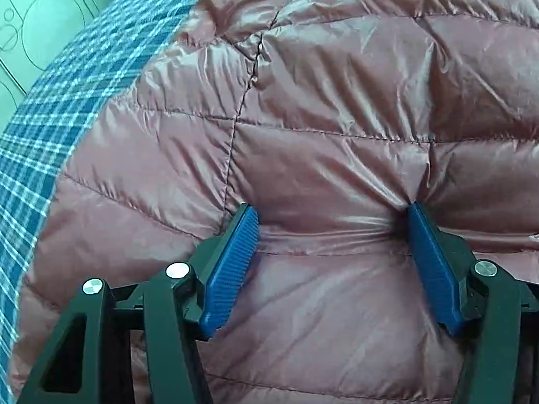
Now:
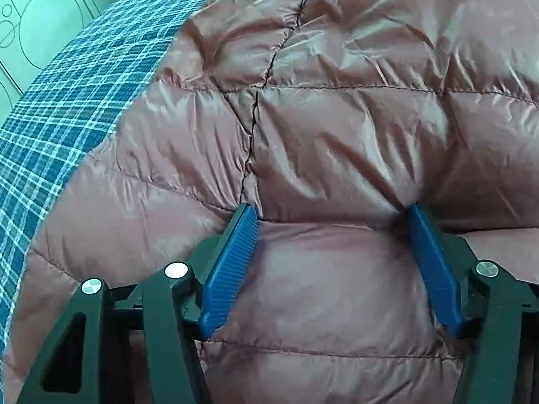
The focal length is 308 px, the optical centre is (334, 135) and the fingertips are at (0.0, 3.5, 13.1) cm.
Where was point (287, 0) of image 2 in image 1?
out of view
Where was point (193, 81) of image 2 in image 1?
[207, 41]
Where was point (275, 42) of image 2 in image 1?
[278, 4]
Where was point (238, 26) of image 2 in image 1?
out of view
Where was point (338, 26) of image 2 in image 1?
out of view
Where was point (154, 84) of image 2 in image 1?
[172, 44]
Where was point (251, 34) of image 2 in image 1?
[258, 1]
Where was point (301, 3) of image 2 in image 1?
out of view
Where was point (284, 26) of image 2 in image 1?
out of view
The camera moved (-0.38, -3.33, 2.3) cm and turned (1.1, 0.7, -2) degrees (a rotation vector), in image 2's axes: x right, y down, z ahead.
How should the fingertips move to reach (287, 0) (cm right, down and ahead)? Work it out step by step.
Match in image 1: out of view, so can't triangulate
Estimated depth ≈ 15.9 cm
Right of the camera ≈ -2.6 cm
Down from the camera ≈ -7.5 cm
Offset = (right, down, depth) - fingertips = (-2.6, -7.5, 15.9) - (0.0, 3.5, 13.1) = (-2.6, -11.0, 2.8) cm
Between the fingers? no
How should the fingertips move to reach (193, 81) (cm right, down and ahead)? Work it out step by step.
Match in image 1: (207, 41)
Lens distortion: too large to triangulate
Estimated depth ≈ 13.9 cm
Right of the camera ≈ -7.0 cm
Down from the camera ≈ -2.7 cm
Offset = (right, down, depth) - fingertips = (-7.0, -2.7, 13.9) - (0.0, 3.5, 13.1) = (-7.0, -6.2, 0.8) cm
Between the fingers? no
